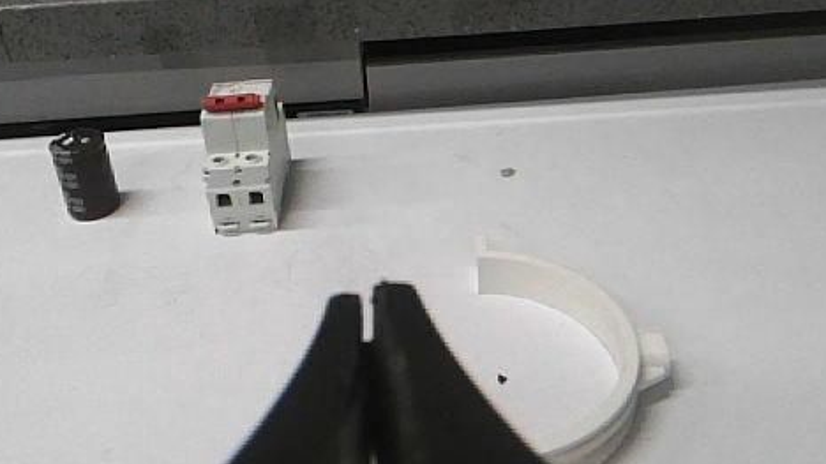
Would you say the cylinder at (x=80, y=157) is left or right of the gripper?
Confirmed: left.
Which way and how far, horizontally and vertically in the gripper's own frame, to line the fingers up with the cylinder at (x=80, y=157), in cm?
Move 16.4 centimetres to the left and 12.0 centimetres down.
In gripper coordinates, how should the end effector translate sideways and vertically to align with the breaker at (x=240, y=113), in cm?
The alignment correction needed for the breaker at (x=240, y=113) in the gripper's own frame is 7.1 centimetres to the left and 8.9 centimetres down.
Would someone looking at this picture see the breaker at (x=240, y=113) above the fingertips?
Yes.
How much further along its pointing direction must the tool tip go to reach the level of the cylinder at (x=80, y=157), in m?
Around 0.350 metres forward.
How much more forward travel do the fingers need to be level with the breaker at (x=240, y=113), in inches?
Looks like 13.2 inches.
